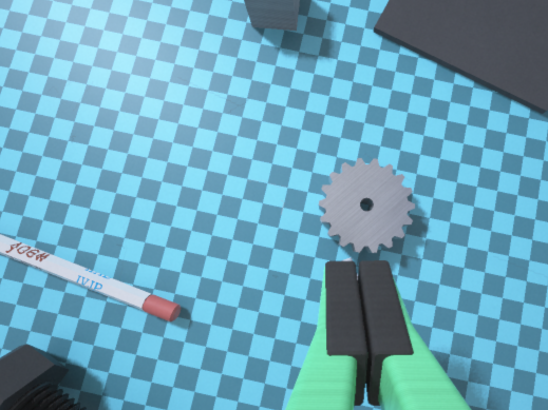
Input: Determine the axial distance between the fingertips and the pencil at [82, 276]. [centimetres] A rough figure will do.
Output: 3 cm.
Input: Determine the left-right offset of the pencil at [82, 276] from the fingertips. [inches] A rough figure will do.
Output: Left: 5 in.
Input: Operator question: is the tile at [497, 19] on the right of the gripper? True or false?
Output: True.
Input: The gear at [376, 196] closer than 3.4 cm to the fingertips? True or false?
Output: False.
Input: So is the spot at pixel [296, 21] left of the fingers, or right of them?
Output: Left.
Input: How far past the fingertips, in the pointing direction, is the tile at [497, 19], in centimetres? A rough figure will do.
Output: 12 cm.
